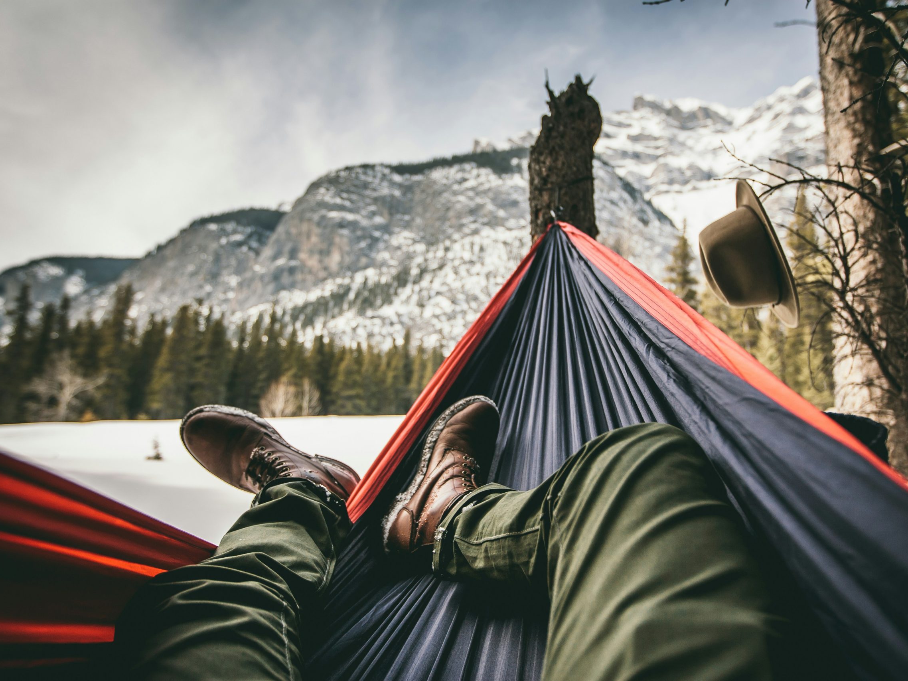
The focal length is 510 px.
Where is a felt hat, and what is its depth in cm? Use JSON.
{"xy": [748, 259], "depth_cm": 98.7}
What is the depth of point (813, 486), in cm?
58.8
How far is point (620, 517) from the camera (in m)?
0.630
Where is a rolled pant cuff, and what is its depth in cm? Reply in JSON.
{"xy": [449, 516], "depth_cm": 91.0}
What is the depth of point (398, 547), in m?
0.982
